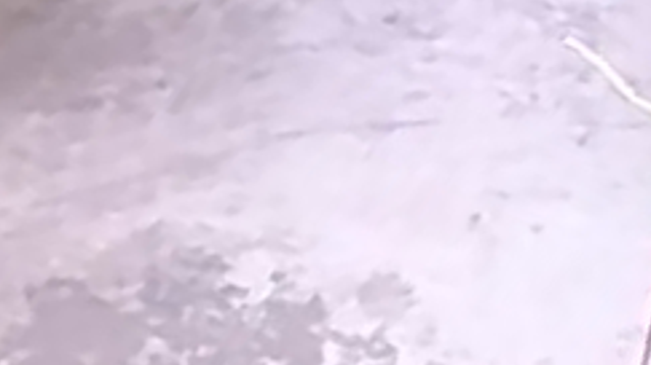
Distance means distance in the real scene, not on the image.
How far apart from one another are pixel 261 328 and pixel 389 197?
0.620ft

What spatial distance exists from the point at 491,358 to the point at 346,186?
0.23 meters

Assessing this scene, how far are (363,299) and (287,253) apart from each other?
8.5 cm

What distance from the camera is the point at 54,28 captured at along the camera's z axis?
1.73 metres

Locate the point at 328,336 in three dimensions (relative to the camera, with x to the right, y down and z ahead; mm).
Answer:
(2, 131, 1400)

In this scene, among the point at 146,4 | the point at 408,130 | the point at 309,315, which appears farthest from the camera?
the point at 146,4

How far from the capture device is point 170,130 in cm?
158.7

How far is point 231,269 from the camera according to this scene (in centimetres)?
146.6

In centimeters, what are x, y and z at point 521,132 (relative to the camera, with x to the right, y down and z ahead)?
(18.6, -4.7, 156.0)

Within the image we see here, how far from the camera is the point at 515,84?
1.63m

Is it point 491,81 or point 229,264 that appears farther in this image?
point 491,81

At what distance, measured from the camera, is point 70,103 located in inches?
64.28

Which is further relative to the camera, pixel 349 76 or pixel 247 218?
pixel 349 76

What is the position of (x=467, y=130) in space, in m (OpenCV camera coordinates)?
(0.136, -0.050, 1.578)

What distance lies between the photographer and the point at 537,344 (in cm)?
138.1

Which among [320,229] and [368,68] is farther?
[368,68]

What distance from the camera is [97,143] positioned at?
1.56 meters

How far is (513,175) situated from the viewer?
59.59 inches

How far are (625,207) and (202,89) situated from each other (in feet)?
1.40

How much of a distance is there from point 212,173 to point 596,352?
15.81 inches

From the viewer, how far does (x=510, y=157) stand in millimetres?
1527

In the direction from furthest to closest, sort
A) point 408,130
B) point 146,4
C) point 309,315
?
1. point 146,4
2. point 408,130
3. point 309,315

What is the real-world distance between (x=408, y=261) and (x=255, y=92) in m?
0.26
